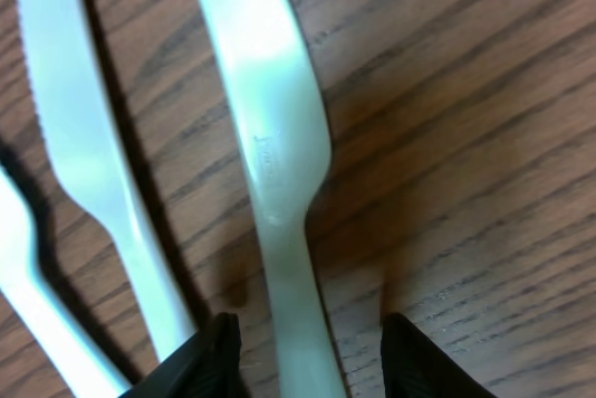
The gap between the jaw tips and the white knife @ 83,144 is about 7.5 cm.
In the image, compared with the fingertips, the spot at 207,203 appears higher.
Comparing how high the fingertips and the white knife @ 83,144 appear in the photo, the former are lower.
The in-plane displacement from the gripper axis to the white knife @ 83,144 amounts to 5.8 cm to the left and 4.4 cm up.
